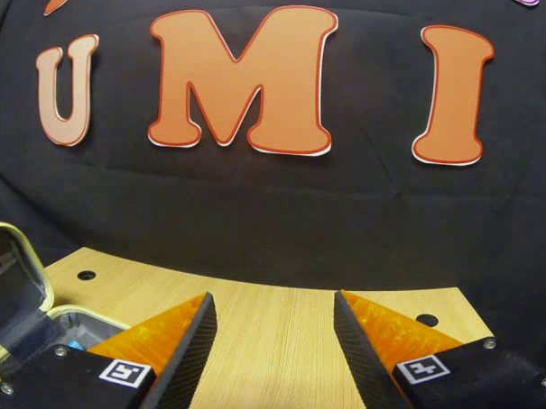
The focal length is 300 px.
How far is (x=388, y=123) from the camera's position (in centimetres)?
48.4

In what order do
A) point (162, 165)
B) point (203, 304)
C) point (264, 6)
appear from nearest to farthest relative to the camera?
point (203, 304)
point (264, 6)
point (162, 165)

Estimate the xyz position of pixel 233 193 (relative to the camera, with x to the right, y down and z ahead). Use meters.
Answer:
(-0.076, -0.025, 0.572)

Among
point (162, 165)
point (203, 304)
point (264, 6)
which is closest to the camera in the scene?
point (203, 304)

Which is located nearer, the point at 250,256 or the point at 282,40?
the point at 282,40

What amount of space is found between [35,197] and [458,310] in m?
1.173

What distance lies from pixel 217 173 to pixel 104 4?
1.766 ft

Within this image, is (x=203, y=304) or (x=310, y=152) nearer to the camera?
(x=203, y=304)

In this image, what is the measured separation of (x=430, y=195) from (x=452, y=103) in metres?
0.207

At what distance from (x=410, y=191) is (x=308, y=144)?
0.223 meters

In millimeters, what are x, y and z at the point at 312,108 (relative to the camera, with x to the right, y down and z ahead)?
(69, -187, 483)

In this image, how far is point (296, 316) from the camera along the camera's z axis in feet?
1.934

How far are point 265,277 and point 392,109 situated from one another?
1.562ft

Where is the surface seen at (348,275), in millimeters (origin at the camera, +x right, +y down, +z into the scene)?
(168, 177, 627)

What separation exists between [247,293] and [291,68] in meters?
0.544

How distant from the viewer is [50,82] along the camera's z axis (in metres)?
0.518

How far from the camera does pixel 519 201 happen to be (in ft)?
1.660

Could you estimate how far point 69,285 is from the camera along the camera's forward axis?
22.73 inches

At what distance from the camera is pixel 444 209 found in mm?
538

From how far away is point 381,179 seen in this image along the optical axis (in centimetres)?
52.9

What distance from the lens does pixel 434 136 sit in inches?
18.85

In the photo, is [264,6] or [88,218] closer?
[264,6]

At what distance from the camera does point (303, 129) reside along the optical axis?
501 mm
